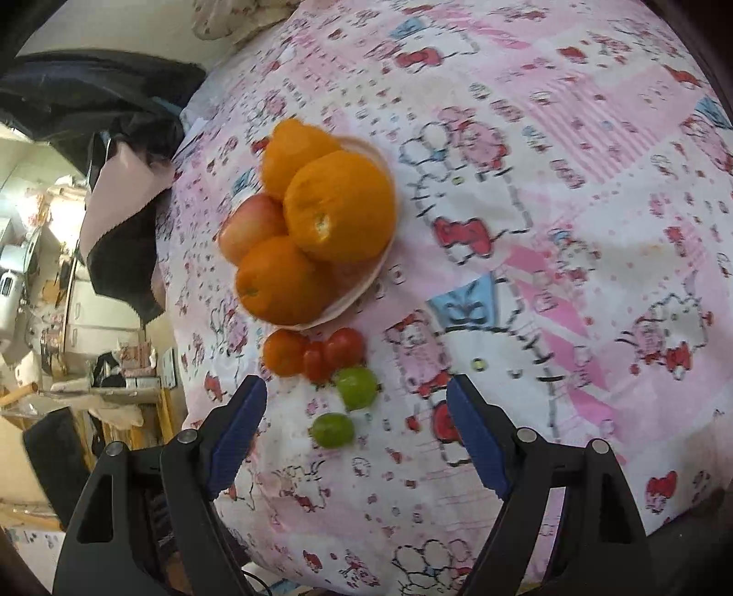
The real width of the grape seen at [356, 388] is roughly 0.031m.
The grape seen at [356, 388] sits 0.207m from the camera.
